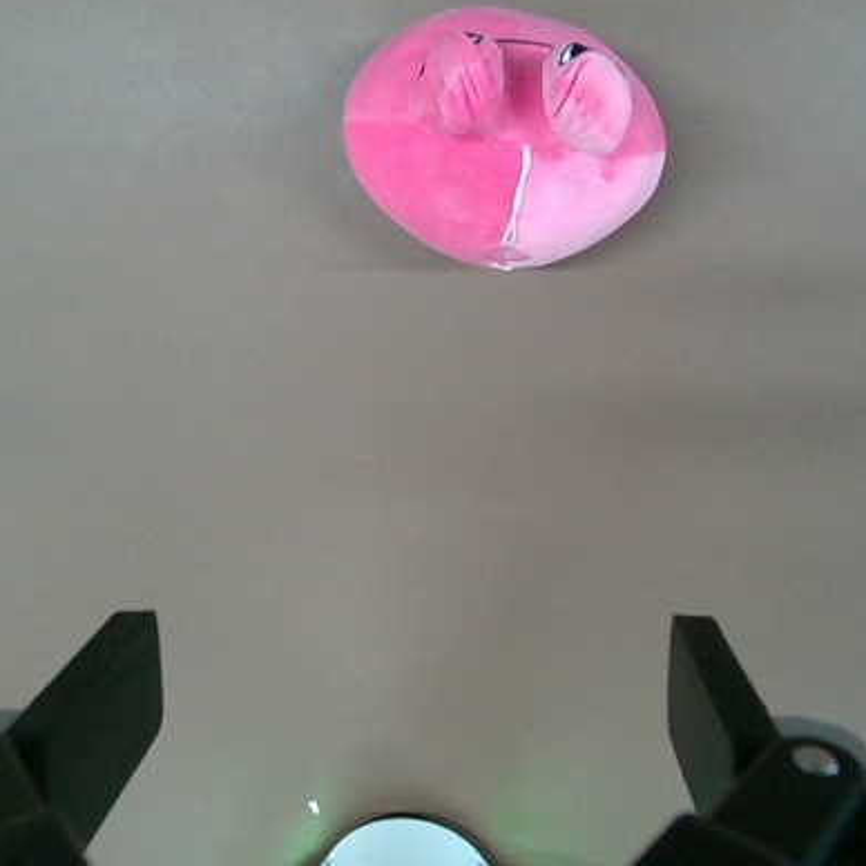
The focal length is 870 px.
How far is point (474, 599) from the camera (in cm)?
65.9
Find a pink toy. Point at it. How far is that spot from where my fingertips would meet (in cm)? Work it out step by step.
Where the fingertips would meet: pixel (414, 667), depth ≈ 16.4 cm
Pink toy: pixel (503, 139), depth ≈ 44.5 cm
Forward = object depth - fingertip depth = 44.5 - 16.4 = 28.1 cm
Right of the fingertips ≈ 2.8 cm
Down from the fingertips ≈ -16.5 cm
Total distance = sqrt(forward^2 + right^2 + down^2) = sqrt(28.1^2 + 2.8^2 + (-16.5)^2) = 32.7 cm
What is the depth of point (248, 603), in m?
0.667
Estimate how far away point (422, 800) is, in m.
0.698
